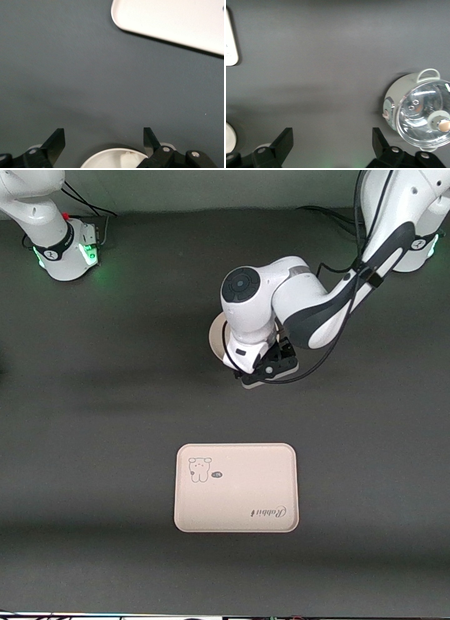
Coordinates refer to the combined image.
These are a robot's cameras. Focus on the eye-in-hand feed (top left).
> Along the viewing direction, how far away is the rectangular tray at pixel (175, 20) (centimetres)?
24.5cm.
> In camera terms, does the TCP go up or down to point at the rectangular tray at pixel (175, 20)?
Up.
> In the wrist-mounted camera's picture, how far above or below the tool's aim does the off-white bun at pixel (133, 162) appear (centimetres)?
Down: 10.0cm.
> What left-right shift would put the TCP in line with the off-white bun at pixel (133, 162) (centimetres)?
Right: 5.0cm.
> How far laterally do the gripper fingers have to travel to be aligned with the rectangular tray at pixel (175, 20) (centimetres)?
Right: 12.3cm.
